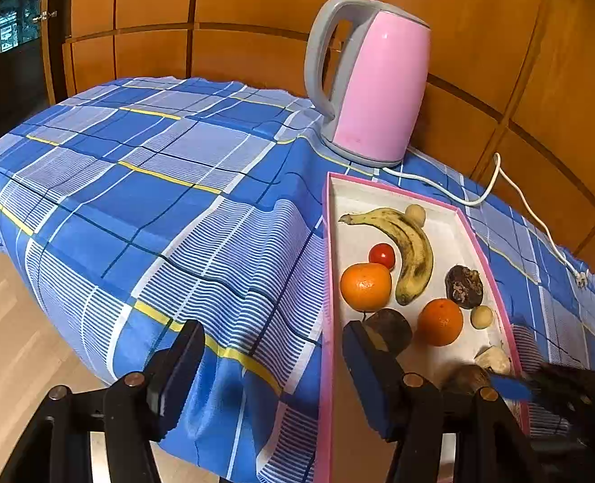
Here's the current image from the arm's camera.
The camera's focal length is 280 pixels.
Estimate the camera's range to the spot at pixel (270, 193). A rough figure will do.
31 centimeters

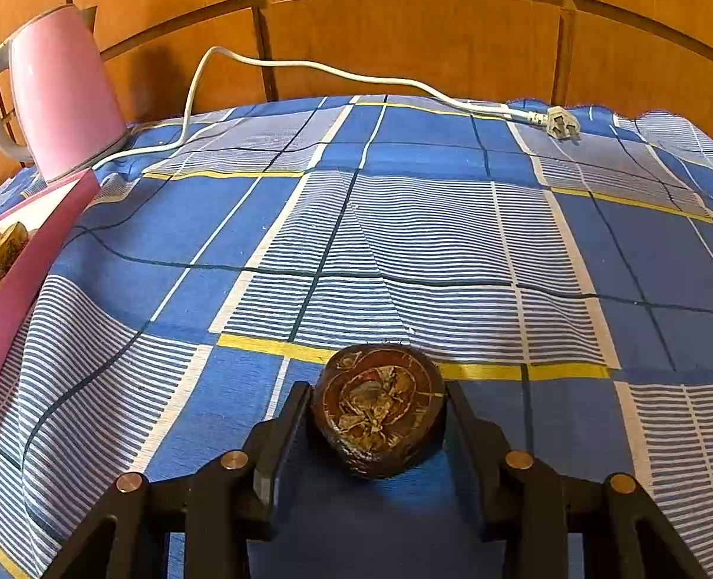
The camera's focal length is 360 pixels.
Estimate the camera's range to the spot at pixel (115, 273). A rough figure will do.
19 centimeters

